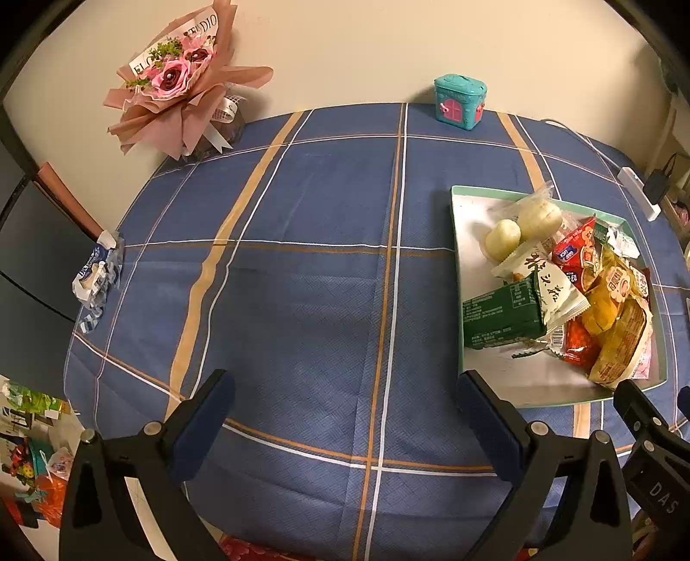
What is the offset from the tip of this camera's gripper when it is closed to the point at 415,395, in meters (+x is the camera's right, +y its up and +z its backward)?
(0.060, -0.047, -0.073)

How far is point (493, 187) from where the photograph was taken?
0.285 m

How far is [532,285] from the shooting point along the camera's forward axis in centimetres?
16.3

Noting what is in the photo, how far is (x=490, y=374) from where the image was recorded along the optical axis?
19.7 centimetres

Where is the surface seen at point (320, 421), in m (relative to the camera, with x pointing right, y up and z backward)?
(-0.020, -0.107, -0.208)

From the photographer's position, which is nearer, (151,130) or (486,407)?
(486,407)

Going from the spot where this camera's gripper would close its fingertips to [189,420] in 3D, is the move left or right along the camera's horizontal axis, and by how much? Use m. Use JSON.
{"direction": "left", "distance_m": 0.050}

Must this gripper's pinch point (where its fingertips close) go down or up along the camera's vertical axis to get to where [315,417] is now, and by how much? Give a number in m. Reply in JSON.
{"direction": "down", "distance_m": 0.069}

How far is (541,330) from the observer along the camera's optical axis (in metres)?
0.154

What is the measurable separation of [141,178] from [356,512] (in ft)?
2.721

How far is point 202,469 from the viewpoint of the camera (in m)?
0.199

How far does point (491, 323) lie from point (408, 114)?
415 mm

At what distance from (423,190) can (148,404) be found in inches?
17.03

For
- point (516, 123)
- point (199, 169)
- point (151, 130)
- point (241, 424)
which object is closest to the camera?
point (241, 424)

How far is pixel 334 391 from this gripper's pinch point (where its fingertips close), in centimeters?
10.0

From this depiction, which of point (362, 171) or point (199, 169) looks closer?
point (362, 171)

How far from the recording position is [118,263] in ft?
1.166

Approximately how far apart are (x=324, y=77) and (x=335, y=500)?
655 mm

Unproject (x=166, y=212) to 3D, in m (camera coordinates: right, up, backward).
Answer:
(-0.340, 0.162, -0.406)

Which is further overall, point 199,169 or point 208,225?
point 199,169

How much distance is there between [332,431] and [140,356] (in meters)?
0.277

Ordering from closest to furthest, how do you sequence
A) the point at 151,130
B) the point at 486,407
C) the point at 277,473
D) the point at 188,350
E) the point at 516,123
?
the point at 486,407
the point at 277,473
the point at 188,350
the point at 151,130
the point at 516,123

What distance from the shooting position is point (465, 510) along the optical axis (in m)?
0.148

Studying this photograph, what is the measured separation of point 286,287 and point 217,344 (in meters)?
0.098

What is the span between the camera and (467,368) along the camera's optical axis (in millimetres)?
204

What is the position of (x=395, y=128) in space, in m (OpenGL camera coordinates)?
(0.086, 0.283, -0.375)

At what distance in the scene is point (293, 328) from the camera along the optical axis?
25.2 cm
